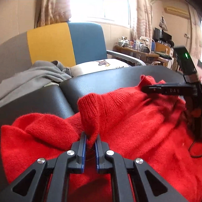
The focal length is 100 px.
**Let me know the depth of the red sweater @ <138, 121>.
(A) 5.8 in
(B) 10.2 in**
A

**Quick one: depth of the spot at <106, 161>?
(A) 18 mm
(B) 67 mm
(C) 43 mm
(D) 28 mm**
B

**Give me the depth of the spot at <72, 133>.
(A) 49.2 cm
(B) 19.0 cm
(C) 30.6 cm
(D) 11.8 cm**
D

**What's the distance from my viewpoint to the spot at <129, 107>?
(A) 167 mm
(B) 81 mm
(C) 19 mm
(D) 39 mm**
A

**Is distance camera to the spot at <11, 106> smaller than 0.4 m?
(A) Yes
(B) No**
A

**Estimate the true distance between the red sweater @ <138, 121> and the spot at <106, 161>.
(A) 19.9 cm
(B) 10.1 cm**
B

